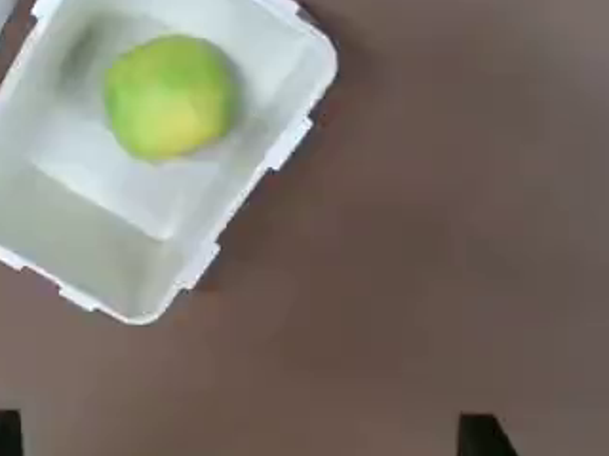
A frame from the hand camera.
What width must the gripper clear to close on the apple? 0.084 m
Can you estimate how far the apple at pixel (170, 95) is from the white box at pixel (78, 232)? 0.126 m
